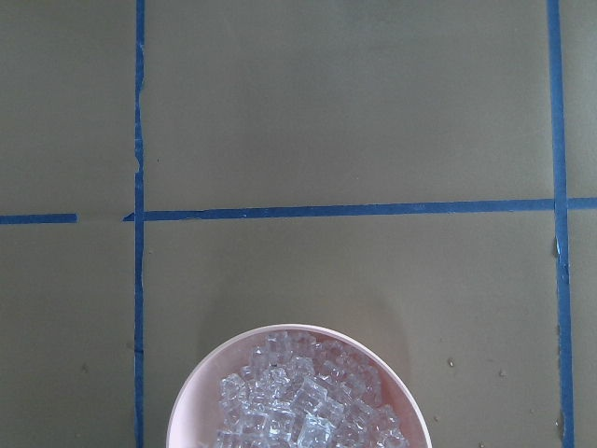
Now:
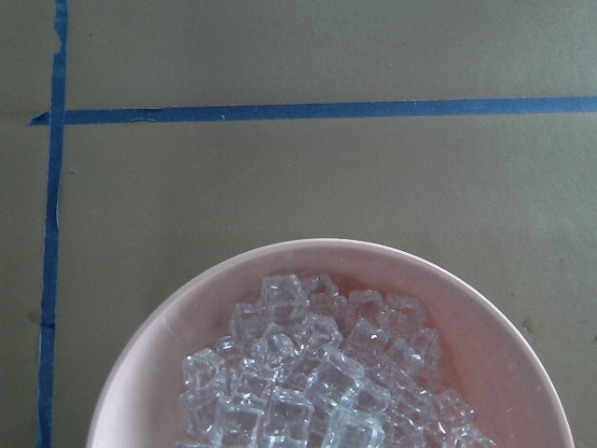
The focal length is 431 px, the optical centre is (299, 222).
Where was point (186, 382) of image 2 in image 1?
[222, 394]
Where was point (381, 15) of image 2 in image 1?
[351, 143]
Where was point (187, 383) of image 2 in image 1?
[222, 395]
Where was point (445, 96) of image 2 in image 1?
[396, 201]
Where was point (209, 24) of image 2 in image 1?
[235, 151]
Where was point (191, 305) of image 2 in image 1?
[221, 355]
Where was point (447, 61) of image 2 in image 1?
[397, 175]
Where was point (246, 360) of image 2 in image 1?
[257, 383]
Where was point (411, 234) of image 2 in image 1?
[371, 297]
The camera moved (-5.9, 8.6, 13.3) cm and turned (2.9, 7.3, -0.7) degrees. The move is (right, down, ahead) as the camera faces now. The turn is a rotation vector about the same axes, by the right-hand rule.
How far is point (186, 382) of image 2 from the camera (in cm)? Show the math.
In image 1: (222, 394)
Lens distortion: small
Corrected for the turn = (222, 394) rotated by (-2.9, -7.3, 0.7) degrees = (159, 425)
Parallax in y = 425 - 382 = 43 px
Pixels from centre = 425 - 222 = 203 px
Depth = (focal length * move down - pixels from centre * move ahead) / parallax = (431 * 8.6 - 203 * 13.3) / 43 = (3706.6 - 2699.9) / 43 = 1006.7 / 43 = 23.4 cm
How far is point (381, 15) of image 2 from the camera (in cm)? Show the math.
In image 1: (351, 143)
Lens distortion: small
Corrected for the turn = (351, 143) rotated by (-2.9, -7.3, 0.7) degrees = (296, 166)
Parallax in y = 166 - 15 = 151 px
Pixels from centre = 166 - 222 = -56 px
Depth = (focal length * move down - pixels from centre * move ahead) / parallax = (431 * 8.6 - (-56) * 13.3) / 151 = (3706.6 - (-744.8)) / 151 = 4451.4 / 151 = 29.5 cm
